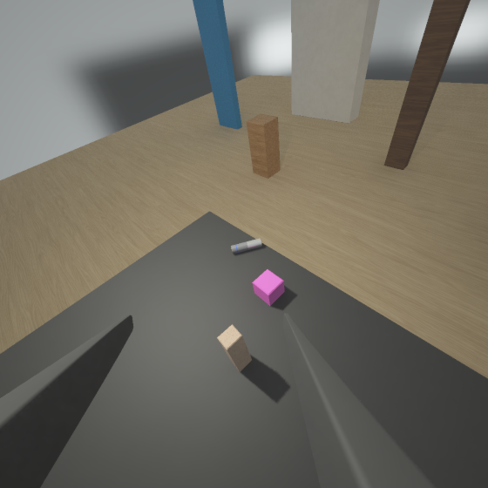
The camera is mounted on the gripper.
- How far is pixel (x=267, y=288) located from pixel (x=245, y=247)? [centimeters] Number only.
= 10
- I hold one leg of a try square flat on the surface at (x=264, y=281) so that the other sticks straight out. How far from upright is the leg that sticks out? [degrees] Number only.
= 0
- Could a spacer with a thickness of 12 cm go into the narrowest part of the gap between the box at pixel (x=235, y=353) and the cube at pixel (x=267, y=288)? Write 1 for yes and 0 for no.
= 0
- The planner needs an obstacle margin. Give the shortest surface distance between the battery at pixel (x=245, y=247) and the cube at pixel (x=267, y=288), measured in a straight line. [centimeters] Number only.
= 7
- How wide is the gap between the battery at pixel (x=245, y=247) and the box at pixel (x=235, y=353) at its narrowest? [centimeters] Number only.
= 15
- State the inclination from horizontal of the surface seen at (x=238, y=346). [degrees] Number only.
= 89
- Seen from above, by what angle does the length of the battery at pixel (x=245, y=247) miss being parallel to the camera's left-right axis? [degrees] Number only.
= 12
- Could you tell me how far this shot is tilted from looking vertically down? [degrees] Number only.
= 44
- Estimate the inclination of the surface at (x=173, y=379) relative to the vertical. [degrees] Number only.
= 90
